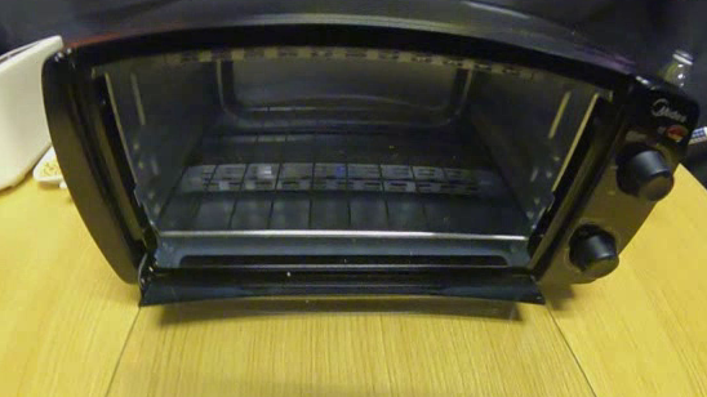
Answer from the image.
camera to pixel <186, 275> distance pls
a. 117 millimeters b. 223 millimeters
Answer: b. 223 millimeters
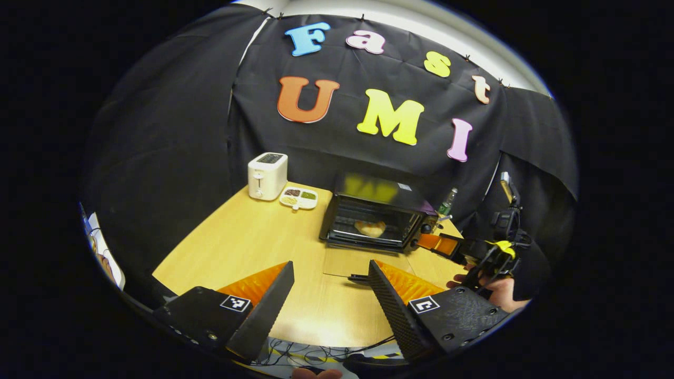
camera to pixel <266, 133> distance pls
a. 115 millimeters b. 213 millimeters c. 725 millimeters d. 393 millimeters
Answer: c. 725 millimeters
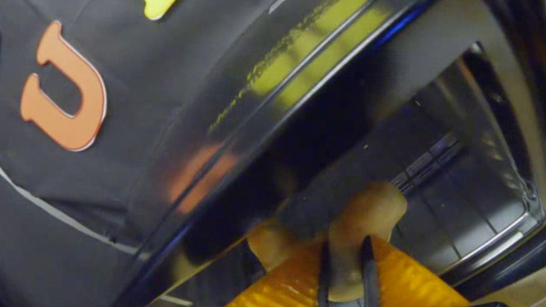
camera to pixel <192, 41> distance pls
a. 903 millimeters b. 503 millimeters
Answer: b. 503 millimeters
